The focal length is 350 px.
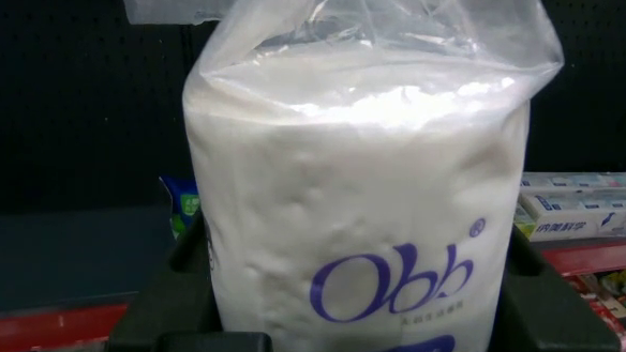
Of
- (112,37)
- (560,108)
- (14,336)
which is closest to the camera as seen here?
(14,336)

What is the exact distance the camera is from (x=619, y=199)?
46.6 centimetres

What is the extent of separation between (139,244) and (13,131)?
271mm

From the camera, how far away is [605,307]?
2.758 feet

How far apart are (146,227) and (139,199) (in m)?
0.058

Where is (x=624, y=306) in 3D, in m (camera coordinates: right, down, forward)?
(0.774, 0.326, 0.874)

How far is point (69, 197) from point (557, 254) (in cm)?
64.2

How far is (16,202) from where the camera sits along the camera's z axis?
45.9 centimetres

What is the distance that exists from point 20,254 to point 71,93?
8.80 inches

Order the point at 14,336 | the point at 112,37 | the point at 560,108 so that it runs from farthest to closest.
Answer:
the point at 560,108
the point at 112,37
the point at 14,336

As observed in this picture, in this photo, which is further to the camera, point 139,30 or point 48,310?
point 139,30

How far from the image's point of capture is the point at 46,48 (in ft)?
1.494

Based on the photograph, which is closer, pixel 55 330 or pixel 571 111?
pixel 55 330

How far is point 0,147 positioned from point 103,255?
10.28 inches

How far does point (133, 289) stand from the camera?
0.358 metres

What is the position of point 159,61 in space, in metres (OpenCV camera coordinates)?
(-0.215, -0.160, 0.496)

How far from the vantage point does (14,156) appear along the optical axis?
50.3 centimetres

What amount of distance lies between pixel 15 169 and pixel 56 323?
0.286m

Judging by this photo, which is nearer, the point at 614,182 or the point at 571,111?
the point at 614,182

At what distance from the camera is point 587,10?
0.621m

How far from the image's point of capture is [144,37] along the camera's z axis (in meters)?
0.477

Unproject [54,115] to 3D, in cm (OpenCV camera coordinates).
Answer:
(-36.2, -8.5, 49.6)

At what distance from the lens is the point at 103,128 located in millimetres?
522
